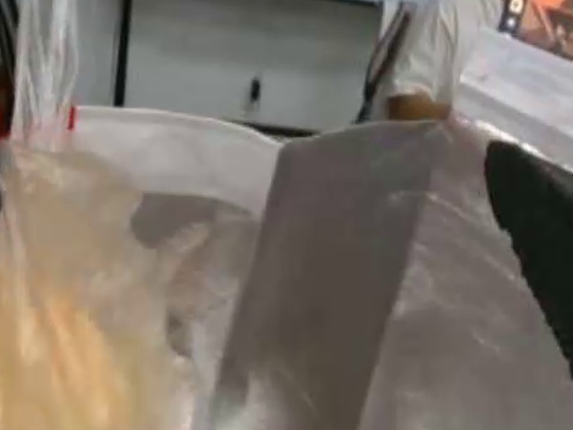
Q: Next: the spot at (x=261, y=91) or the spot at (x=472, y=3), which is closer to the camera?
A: spot at (x=472, y=3)
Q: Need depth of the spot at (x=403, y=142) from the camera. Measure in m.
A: 0.30
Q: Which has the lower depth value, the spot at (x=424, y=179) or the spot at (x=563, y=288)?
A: spot at (x=563, y=288)
